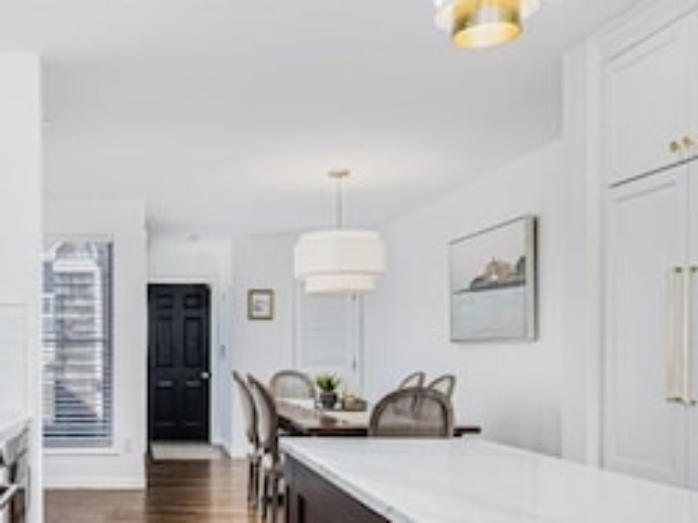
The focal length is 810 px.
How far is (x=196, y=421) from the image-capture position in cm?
1074

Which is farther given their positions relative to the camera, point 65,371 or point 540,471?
point 65,371

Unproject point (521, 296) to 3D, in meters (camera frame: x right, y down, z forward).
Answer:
(1.16, 0.29, 6.31)

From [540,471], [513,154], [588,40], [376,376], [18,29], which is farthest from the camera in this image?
[376,376]

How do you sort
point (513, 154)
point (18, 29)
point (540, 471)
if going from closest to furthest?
point (540, 471)
point (18, 29)
point (513, 154)

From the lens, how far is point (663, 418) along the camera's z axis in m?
3.50

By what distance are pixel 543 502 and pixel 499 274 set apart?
527cm

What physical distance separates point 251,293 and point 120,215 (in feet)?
8.35

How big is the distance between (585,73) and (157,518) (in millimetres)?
3690

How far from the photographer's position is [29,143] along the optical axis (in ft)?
11.3

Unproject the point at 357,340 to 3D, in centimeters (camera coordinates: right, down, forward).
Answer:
(5, 93, 948)

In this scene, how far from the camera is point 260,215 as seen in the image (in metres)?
8.25

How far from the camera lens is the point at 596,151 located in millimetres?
4026

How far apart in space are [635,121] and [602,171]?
10.3 inches

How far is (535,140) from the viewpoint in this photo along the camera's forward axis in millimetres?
5915

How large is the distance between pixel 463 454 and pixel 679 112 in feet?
6.59

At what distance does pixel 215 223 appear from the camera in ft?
28.5

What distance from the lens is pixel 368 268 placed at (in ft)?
19.7

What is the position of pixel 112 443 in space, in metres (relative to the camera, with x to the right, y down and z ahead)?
(-2.07, 1.60, 6.79)

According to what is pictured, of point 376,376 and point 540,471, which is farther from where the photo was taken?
point 376,376

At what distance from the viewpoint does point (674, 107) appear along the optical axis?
3604mm

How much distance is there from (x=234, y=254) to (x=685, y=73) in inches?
251
